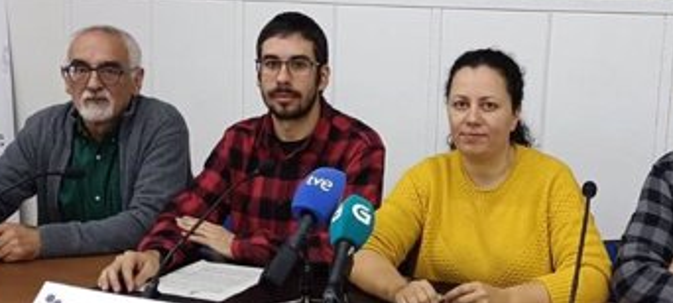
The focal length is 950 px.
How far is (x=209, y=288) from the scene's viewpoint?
1.94 metres

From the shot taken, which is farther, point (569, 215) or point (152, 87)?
point (152, 87)

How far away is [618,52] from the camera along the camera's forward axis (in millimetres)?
2921

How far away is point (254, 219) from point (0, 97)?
1.84m

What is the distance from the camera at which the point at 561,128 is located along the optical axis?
3040 millimetres

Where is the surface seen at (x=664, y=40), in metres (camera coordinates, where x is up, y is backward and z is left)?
(0.34, -2.85, -1.00)

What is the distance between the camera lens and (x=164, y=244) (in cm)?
222

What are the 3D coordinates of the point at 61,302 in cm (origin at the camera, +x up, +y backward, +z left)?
(-26, -169, 47)

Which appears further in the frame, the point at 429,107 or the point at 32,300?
the point at 429,107

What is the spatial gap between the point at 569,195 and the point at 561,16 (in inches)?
42.9

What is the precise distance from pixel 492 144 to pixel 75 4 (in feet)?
7.18

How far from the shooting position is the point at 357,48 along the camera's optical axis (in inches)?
130

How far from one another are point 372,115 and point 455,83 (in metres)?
1.23

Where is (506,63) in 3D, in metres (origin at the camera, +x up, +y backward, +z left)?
(0.20, -2.11, -0.38)

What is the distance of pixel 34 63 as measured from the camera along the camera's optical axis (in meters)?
3.86

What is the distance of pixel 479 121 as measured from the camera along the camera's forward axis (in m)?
2.04

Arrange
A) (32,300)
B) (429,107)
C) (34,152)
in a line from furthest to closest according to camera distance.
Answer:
(429,107) → (34,152) → (32,300)

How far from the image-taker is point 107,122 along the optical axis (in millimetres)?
2634

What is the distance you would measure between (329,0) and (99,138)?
1009 mm

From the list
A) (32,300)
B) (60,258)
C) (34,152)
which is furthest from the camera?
(34,152)

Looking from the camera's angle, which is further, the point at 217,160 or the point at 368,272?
the point at 217,160

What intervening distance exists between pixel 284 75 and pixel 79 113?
0.64 m

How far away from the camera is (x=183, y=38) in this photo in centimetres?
355
